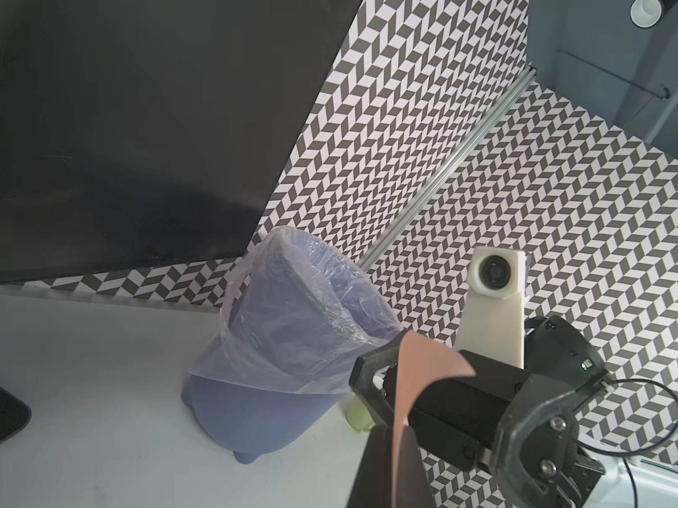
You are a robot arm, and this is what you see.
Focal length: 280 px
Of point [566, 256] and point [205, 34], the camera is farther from point [566, 256].
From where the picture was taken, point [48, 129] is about 18 cm away.
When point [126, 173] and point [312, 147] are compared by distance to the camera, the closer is point [126, 173].
